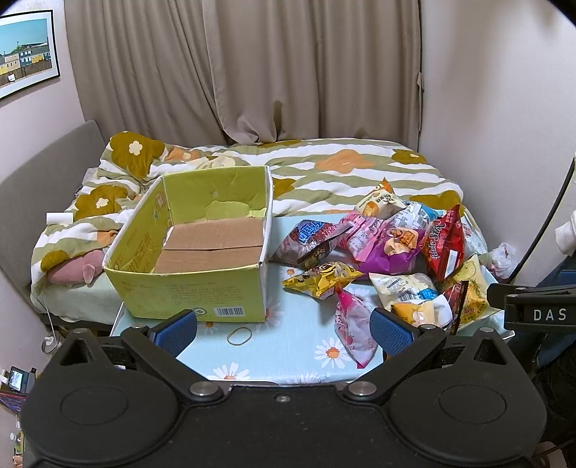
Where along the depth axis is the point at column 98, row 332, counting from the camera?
About 89.8cm.
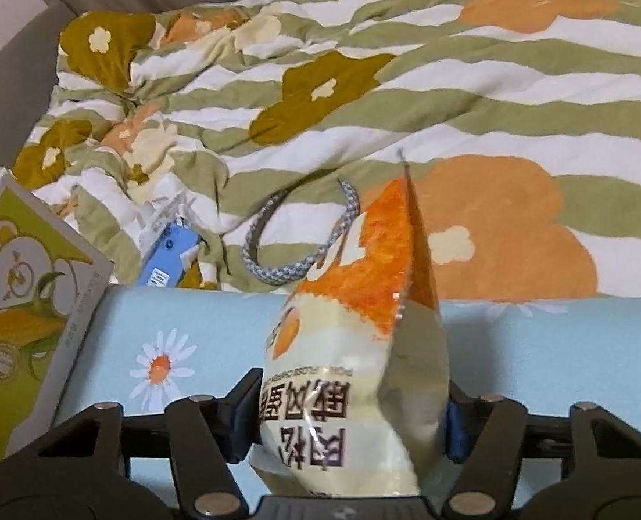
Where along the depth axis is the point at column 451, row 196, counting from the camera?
About 44.9cm.
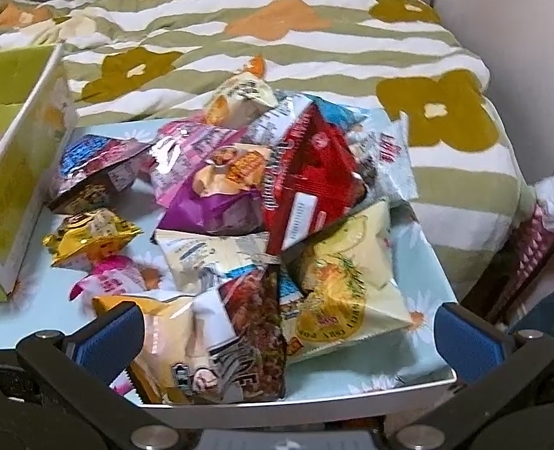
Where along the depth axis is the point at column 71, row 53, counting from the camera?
About 108.8cm.
